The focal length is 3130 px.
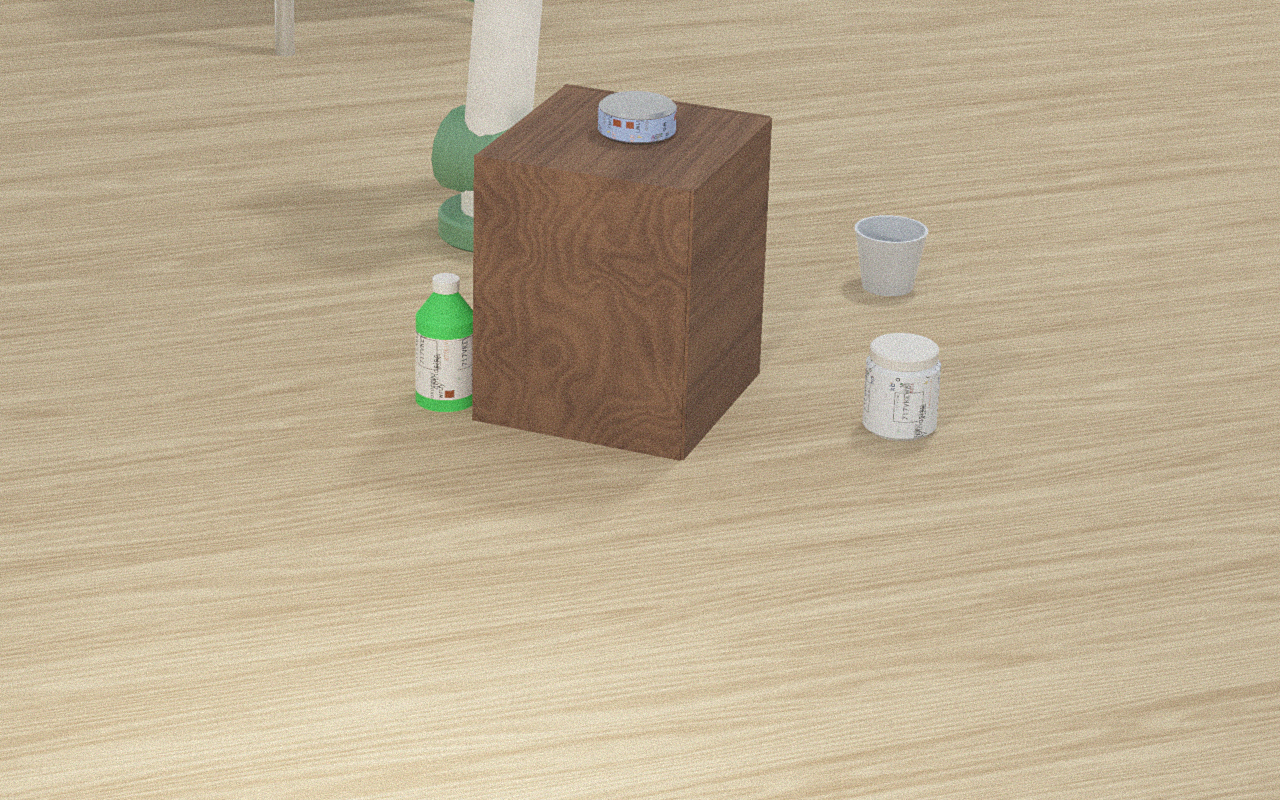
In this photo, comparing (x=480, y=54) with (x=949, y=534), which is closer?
(x=949, y=534)

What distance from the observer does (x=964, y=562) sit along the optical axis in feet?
10.52

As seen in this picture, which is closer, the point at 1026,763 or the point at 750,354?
the point at 1026,763

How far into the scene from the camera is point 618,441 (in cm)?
342.0

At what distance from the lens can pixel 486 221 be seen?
3.37 meters

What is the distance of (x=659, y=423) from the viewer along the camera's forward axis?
11.129ft

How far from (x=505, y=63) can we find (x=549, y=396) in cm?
59.5

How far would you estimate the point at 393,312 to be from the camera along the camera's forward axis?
3.75m

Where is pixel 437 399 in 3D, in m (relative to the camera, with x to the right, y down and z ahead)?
(-0.226, -0.001, 3.490)

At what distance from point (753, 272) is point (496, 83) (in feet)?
1.71

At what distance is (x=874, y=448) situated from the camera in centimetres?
344.3

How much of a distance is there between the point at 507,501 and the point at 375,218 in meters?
0.82

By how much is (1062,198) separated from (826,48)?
661mm

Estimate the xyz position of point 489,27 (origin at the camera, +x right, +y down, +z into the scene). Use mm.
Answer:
(-185, -458, 3845)

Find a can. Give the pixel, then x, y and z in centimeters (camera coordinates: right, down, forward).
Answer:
[637,118], at (-0.3, -30.4, 337.5)

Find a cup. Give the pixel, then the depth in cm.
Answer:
(889, 253), 379.9 cm

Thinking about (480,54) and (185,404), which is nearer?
(185,404)

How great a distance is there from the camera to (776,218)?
4058 mm

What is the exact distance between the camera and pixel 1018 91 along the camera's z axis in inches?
178.69
